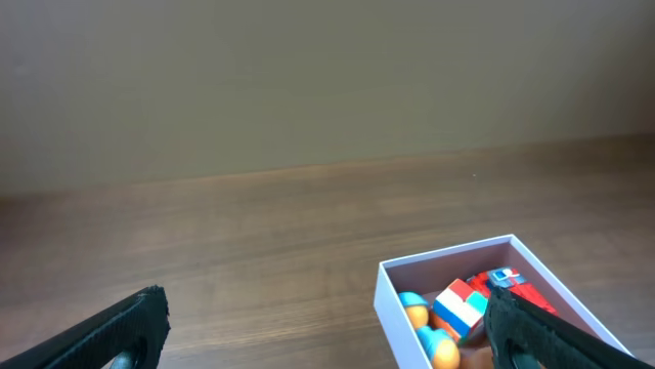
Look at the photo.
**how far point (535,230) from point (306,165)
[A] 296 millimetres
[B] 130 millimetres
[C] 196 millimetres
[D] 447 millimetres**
D

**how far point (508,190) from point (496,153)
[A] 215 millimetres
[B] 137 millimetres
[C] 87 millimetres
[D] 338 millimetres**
B

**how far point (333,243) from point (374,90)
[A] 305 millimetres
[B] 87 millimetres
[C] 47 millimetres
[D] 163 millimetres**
A

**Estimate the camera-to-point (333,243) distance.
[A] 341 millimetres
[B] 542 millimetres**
B

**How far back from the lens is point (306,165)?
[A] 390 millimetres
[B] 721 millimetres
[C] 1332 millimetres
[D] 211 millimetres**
B

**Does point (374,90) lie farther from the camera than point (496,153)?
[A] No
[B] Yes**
A

